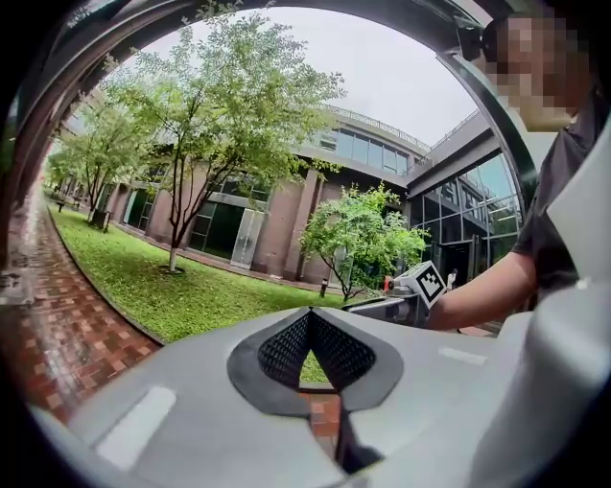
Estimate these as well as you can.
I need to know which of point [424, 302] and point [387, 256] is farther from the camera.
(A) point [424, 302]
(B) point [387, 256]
B
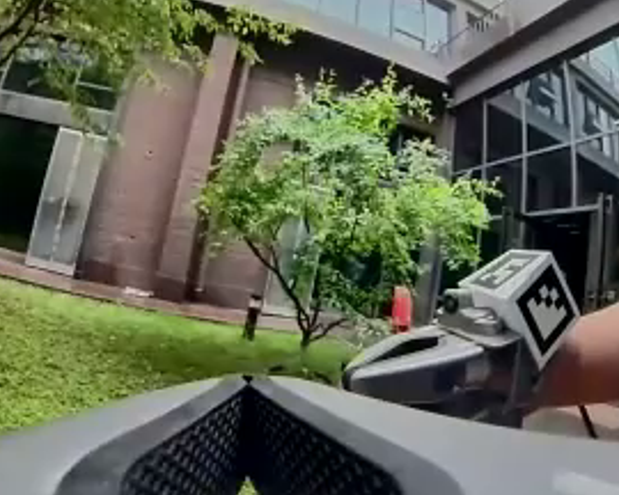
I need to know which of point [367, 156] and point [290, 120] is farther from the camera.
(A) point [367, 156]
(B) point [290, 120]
B
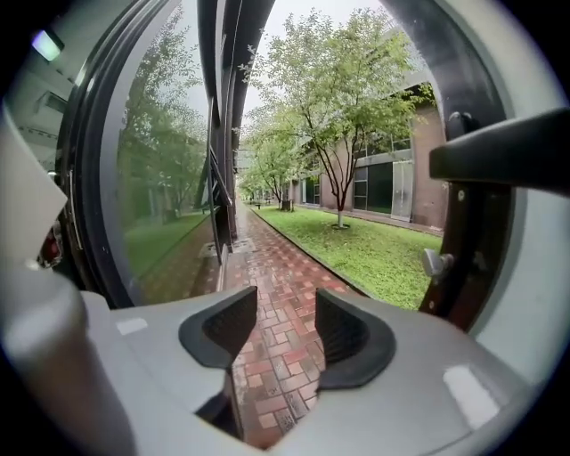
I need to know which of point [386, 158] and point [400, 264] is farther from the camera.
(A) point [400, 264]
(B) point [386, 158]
B
